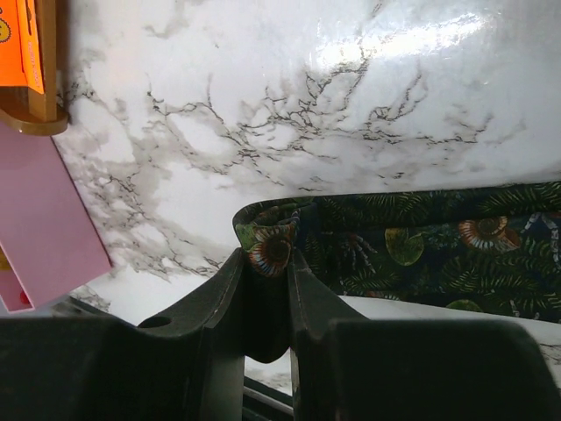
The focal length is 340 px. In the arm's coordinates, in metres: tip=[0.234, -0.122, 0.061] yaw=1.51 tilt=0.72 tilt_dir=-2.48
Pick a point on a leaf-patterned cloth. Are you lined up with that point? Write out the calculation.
Leaf-patterned cloth: at (470, 249)
Spot straight below the gripper: (317, 220)
Offset right in the image ≈ 0.076 m
Offset up in the image ≈ 0.006 m, ignoring height (the point only appears below the landing spot because of the viewpoint)
Image right, in the arm's axes = (cos(yaw), sin(yaw)) = (cos(1.51), sin(1.51)) = (0.061, 0.998)
Image up, in the arm's axes = (-sin(yaw), cos(yaw)) = (-0.998, 0.061)
Move = offset right × image right + offset up × image up = 0.076 × (0.061, 0.998) + 0.006 × (-0.998, 0.061) = (-0.001, 0.076) m
Target = tip + move = (0.234, -0.122) + (-0.001, 0.076) = (0.233, -0.046) m
Distance to move = √((-0.001)² + 0.076²) = 0.076 m
Lined up (within 0.02 m)? 0.076 ≥ 0.02, so no
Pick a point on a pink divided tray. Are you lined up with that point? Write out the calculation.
Pink divided tray: at (51, 246)
Spot straight below the gripper: (317, 220)
Offset right in the image ≈ -0.231 m
Offset up in the image ≈ -0.055 m
Image right, in the arm's axes = (cos(yaw), sin(yaw)) = (cos(1.51), sin(1.51)) = (0.061, 0.998)
Image up, in the arm's axes = (-sin(yaw), cos(yaw)) = (-0.998, 0.061)
Move = offset right × image right + offset up × image up = -0.231 × (0.061, 0.998) + (-0.055) × (-0.998, 0.061) = (0.041, -0.234) m
Target = tip + move = (0.234, -0.122) + (0.041, -0.234) = (0.275, -0.356) m
Distance to move = √(0.041² + (-0.234)²) = 0.238 m
Lined up (within 0.02 m)? 0.238 ≥ 0.02, so no
